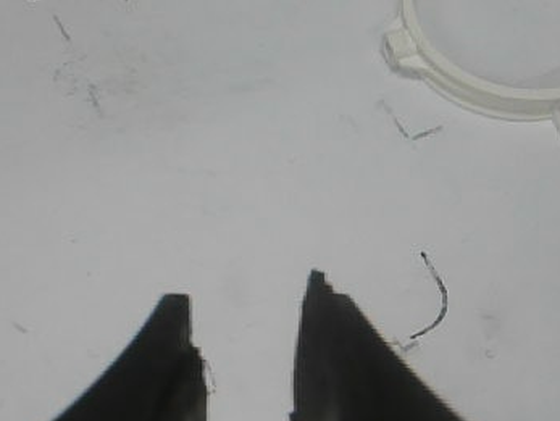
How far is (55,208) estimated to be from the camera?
0.38 meters

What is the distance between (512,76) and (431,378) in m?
0.17

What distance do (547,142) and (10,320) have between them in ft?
0.89

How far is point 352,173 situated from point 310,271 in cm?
5.7

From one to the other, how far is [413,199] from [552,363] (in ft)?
0.31

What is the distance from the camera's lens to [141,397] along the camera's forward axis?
8.8 cm

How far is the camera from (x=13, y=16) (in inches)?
16.91

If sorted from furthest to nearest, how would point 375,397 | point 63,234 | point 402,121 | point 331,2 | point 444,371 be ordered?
point 331,2, point 402,121, point 63,234, point 444,371, point 375,397

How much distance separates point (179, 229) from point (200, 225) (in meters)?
0.01

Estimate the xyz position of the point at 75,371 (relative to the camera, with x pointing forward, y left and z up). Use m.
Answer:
(0.349, 0.090, -0.070)

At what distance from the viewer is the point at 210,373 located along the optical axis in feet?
1.15

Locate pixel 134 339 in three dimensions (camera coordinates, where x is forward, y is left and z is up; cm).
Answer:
(10.8, 2.0, -1.8)

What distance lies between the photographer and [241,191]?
0.39m

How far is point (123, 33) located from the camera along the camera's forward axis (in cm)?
42.6

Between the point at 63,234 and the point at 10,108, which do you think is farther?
the point at 10,108

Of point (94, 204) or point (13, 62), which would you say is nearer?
point (94, 204)

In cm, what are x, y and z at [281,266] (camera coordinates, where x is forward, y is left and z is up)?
(37.1, -0.1, -2.6)

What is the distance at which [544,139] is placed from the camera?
0.40 m

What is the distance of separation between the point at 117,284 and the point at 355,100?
0.15m

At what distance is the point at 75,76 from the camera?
41.4cm

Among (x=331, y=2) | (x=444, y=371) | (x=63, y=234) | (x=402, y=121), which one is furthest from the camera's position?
(x=331, y=2)

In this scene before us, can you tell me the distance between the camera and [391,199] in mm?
386

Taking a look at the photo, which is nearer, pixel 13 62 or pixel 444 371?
pixel 444 371
